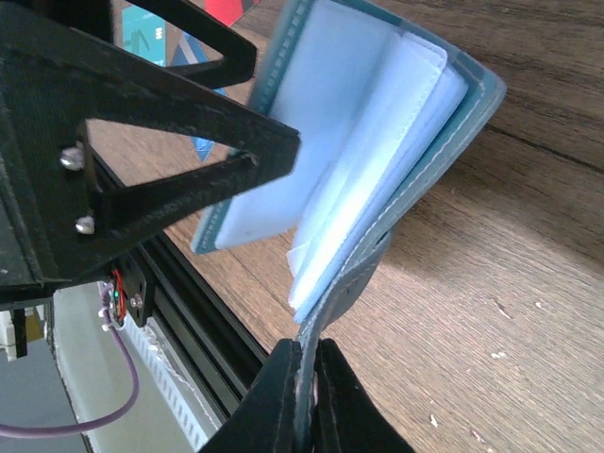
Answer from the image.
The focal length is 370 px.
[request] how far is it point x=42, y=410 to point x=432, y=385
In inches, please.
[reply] 87.2 inches.
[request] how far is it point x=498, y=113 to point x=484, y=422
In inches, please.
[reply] 4.7 inches.
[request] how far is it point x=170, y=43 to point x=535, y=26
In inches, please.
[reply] 10.0 inches.
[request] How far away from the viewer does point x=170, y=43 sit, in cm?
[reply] 28.2 centimeters.
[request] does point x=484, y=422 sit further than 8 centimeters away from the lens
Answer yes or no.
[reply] Yes.
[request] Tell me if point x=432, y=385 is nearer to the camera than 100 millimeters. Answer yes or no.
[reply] No.
